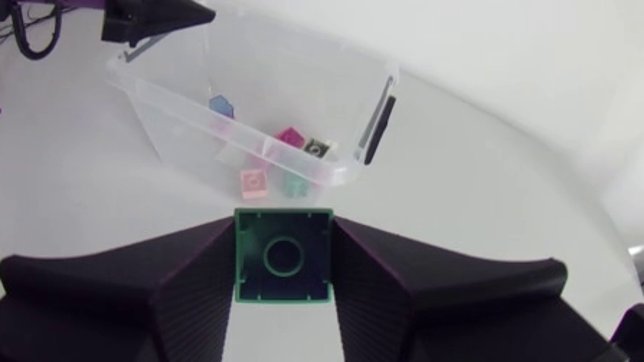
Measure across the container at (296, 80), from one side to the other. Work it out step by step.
Physical size: about 22.0 cm
Opposite edges: (214, 186), (272, 18)
Size in pixels = sqrt((272 - 214)^2 + (186 - 18)^2) = 178 px
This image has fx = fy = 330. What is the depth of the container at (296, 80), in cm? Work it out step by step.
Distance from the camera = focal length * physical size / size in pixels = 330 * 22.0 / 178 = 40.8 cm
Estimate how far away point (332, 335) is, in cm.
30.9
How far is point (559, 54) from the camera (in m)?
0.432
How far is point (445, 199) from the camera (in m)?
0.438
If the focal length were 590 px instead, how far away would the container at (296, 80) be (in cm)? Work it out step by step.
Distance from the camera = focal length * physical size / size in pixels = 590 * 22.0 / 178 = 72.9 cm
